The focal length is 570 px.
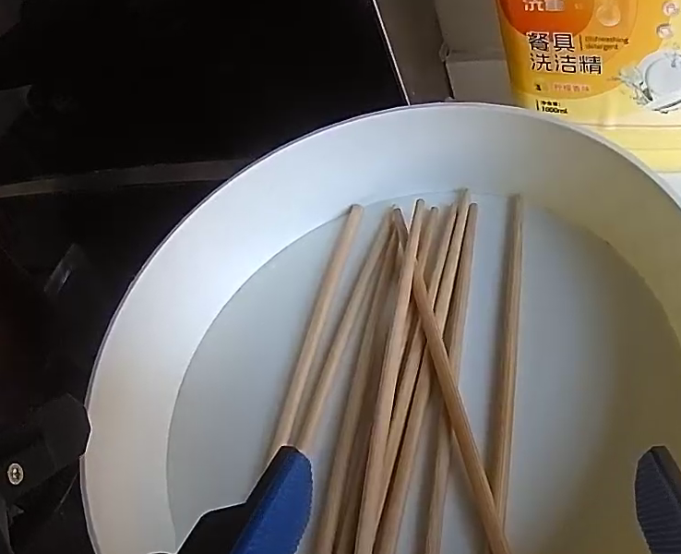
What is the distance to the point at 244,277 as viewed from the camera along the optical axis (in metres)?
0.336

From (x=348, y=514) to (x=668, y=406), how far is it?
0.144 m

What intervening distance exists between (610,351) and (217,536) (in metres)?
0.199

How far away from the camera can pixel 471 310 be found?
26.7 cm

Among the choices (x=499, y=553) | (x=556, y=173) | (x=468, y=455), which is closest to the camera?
(x=499, y=553)

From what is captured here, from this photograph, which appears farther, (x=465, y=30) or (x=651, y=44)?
(x=465, y=30)

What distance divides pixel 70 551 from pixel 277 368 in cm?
18.9

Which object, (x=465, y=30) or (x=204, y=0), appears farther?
(x=465, y=30)

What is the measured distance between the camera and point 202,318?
12.73 inches

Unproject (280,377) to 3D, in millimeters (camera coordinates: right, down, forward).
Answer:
(-31, 50, 288)

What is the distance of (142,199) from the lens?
0.507 meters

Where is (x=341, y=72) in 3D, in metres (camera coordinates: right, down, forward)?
(-0.004, -0.128, 0.342)

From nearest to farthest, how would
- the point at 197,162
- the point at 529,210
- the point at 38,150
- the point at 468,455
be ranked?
the point at 468,455 → the point at 529,210 → the point at 197,162 → the point at 38,150

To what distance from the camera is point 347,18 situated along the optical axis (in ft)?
1.010

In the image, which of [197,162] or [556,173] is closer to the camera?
[556,173]

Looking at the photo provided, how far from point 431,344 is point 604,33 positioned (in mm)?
175

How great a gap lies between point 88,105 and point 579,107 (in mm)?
416

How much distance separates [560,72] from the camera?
0.883ft

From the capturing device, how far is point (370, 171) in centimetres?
31.9

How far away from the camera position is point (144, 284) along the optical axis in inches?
11.47

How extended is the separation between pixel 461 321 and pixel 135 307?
0.169 metres

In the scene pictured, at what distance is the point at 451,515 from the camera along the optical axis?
0.213 m

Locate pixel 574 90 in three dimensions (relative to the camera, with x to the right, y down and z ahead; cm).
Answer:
(12.0, -10.2, 27.4)
